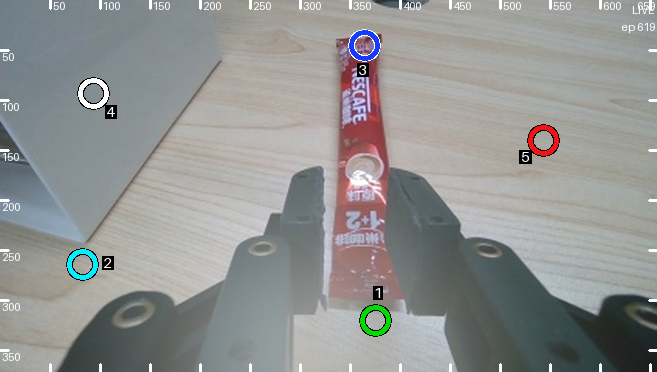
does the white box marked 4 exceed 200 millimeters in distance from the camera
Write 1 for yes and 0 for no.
0
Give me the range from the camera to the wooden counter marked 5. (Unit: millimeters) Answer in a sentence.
Seen from the camera, the wooden counter marked 5 lies at a depth of 164 millimeters.
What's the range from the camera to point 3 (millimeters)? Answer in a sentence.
Point 3 lies at roughly 190 millimeters from the camera.
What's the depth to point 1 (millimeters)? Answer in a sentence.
The camera is separated from point 1 by 116 millimeters.
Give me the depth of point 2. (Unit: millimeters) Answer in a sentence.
In this image, the depth of point 2 is roughly 128 millimeters.
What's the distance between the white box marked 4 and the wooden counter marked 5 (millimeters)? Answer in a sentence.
The estimated distance from the wooden counter marked 5 to the white box marked 4 is 196 millimeters.
